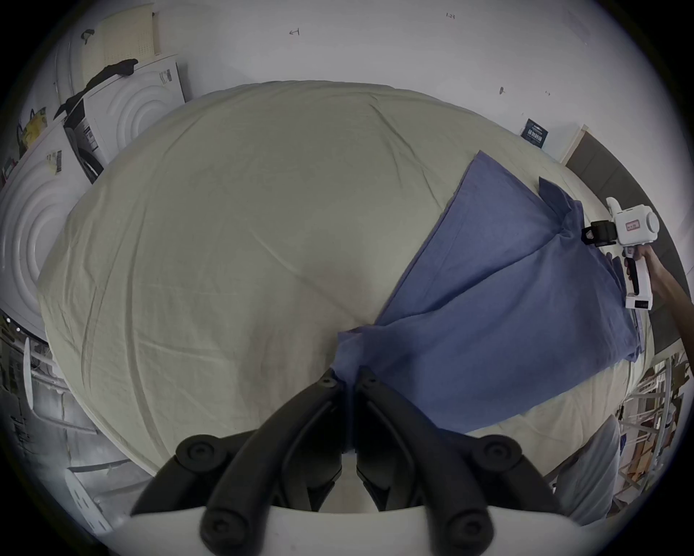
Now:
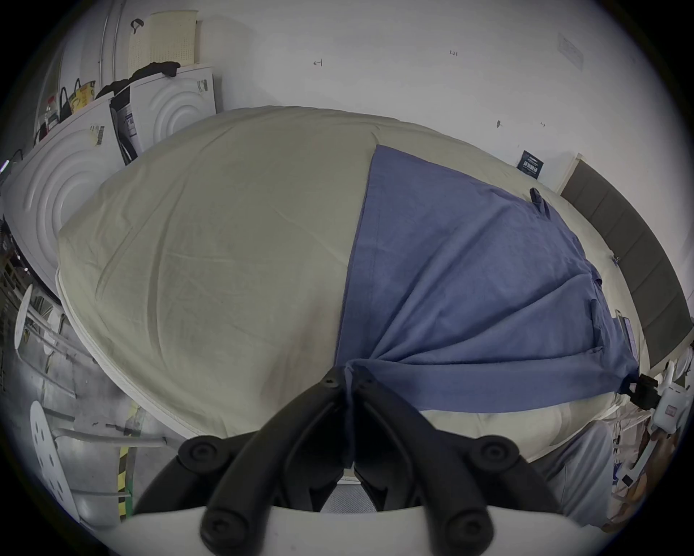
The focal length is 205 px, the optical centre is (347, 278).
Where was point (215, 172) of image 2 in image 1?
[178, 186]
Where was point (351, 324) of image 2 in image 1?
hidden
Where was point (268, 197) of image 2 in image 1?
[251, 226]
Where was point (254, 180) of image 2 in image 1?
[229, 195]
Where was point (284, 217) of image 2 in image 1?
[281, 263]
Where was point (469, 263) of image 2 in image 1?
[523, 303]
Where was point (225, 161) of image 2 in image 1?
[191, 167]
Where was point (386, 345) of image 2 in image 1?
hidden
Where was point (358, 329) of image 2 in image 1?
hidden
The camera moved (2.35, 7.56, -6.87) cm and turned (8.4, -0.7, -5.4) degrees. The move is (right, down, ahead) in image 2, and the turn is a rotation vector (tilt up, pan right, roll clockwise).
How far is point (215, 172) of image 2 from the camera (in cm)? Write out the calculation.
Same point in image 1: (178, 186)
Lens distortion: too large to triangulate
Depth by eye ≈ 28.3 cm
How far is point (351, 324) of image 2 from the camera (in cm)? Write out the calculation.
Same point in image 1: hidden, so can't triangulate
Depth by eye ≈ 15.4 cm
